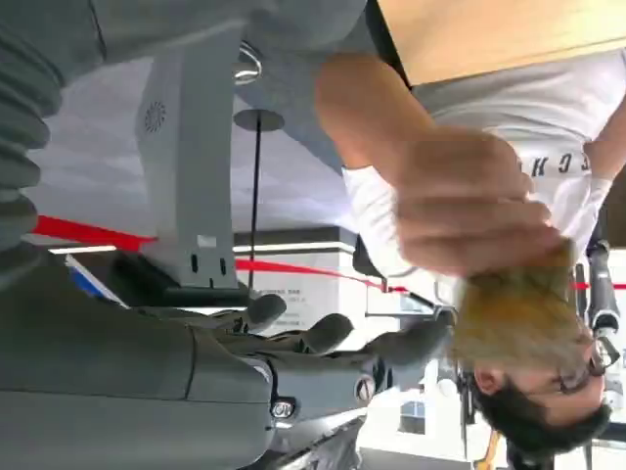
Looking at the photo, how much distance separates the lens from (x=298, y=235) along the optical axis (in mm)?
5366

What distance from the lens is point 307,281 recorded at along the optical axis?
16.396 feet

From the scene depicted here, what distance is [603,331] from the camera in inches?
59.51

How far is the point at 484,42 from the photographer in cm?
44.1

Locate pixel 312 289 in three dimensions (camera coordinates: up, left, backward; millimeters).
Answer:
(-636, 4, -4966)

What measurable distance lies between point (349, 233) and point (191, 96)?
422.4 cm

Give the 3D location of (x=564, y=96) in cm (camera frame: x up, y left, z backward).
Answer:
(21.7, -39.5, -65.4)

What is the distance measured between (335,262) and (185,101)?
415.8 cm

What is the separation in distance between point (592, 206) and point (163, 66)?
3.692 ft

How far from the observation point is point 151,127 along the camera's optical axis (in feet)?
3.938

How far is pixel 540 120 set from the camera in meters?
0.663

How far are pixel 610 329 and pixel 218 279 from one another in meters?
1.405

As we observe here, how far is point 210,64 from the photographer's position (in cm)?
124.8

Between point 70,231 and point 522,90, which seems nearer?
point 522,90

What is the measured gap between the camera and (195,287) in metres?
1.058

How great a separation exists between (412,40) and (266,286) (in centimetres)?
483.2

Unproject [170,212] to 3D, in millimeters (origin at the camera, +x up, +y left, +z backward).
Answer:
(57, 365, -1090)

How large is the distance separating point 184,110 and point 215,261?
421mm

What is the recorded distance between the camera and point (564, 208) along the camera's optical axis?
711 millimetres
